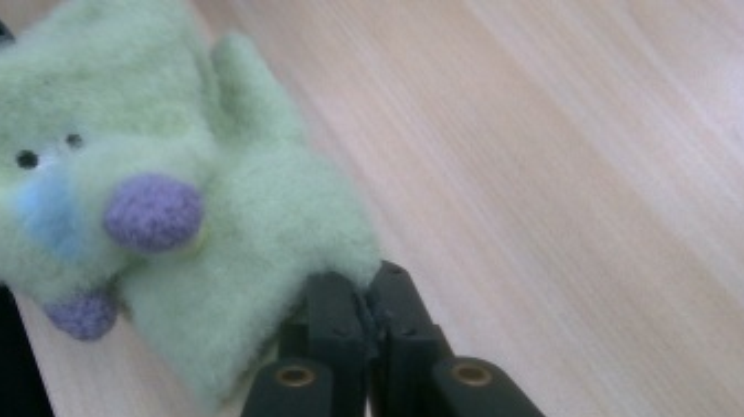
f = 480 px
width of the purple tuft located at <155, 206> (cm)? 1.8cm
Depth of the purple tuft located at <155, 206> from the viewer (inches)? 3.6in
